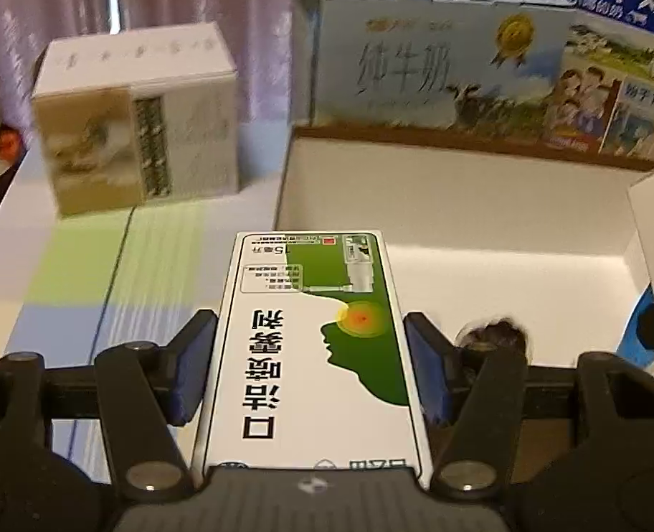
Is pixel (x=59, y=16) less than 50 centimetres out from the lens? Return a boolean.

False

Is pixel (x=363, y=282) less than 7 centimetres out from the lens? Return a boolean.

False

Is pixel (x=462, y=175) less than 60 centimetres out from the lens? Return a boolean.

True

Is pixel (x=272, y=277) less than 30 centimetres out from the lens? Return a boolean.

True

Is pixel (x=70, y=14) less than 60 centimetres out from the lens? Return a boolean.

False

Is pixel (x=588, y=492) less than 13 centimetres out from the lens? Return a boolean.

True

